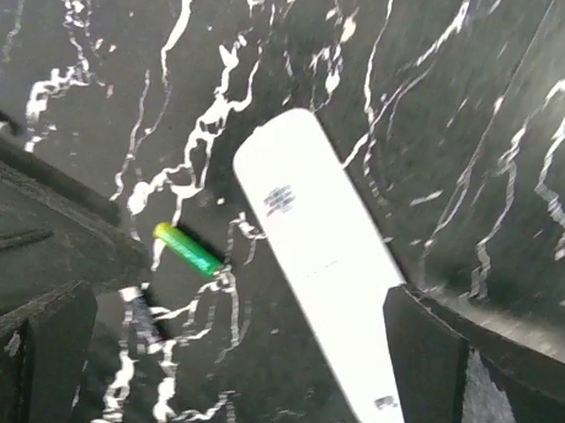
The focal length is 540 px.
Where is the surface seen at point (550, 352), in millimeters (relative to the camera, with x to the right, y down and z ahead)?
(100, 53, 199)

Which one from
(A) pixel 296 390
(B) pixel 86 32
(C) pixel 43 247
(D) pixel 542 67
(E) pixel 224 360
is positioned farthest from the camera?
(B) pixel 86 32

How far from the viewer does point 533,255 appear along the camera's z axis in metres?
0.20

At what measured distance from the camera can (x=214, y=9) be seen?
0.26 m

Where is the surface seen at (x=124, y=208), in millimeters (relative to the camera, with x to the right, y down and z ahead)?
(-92, -2, 307)

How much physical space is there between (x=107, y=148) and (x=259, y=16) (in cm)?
12.2

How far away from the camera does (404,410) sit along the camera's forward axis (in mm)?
130

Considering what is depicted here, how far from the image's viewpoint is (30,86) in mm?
342

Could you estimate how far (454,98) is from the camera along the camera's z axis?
209mm

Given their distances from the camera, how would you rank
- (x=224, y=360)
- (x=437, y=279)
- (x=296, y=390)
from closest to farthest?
1. (x=437, y=279)
2. (x=296, y=390)
3. (x=224, y=360)

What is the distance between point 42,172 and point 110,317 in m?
0.12

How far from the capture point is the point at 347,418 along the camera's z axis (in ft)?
0.80

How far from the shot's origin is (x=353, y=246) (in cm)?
22.3

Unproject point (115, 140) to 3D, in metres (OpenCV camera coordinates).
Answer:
(-0.097, -0.041, 0.307)

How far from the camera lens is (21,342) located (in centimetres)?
10.3

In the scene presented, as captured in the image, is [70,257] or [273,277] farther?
[273,277]

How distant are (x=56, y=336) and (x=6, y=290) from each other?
0.05 metres

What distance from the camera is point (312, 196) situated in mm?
230

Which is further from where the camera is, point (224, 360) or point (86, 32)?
point (86, 32)

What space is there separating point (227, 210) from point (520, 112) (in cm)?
14.0

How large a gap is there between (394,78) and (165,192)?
0.14m

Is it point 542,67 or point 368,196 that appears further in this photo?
point 368,196

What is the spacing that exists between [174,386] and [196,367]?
2.3cm
